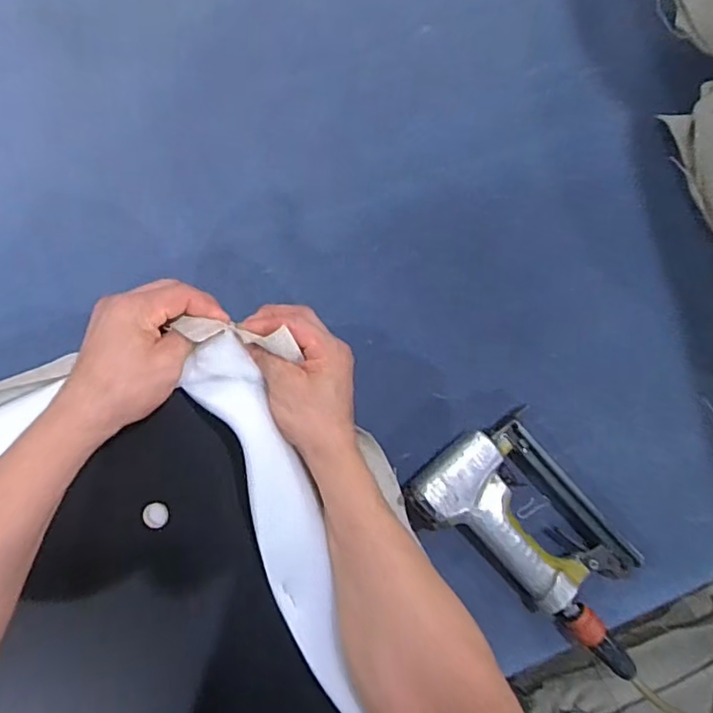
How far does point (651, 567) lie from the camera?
0.537m

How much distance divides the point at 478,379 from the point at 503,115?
0.280 metres

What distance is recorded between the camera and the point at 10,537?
1.212 feet

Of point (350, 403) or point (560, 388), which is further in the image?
point (560, 388)

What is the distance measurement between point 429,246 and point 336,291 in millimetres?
109

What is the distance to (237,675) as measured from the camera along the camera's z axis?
46.1 centimetres

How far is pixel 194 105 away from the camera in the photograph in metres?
0.592

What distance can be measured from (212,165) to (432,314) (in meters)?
0.273

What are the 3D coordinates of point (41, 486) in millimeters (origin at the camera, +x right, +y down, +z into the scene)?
(-211, 87, 382)

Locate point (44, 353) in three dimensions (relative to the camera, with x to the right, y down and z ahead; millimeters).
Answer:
(-305, -3, 555)

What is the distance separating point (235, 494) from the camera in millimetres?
470

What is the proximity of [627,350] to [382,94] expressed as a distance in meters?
0.366

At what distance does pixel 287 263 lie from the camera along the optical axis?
0.567 metres

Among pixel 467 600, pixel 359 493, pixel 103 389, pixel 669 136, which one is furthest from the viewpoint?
pixel 669 136

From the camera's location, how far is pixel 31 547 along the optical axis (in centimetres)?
38.6

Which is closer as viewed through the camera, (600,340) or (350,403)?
(350,403)

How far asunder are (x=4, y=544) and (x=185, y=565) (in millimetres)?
147

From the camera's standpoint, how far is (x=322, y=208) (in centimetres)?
57.2

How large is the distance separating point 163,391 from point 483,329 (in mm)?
318

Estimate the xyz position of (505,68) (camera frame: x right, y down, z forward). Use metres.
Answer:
(0.157, -0.303, 0.600)

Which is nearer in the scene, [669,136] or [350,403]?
[350,403]

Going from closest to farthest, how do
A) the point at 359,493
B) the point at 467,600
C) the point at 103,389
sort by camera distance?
the point at 103,389 → the point at 359,493 → the point at 467,600

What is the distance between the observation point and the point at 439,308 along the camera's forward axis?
0.577m
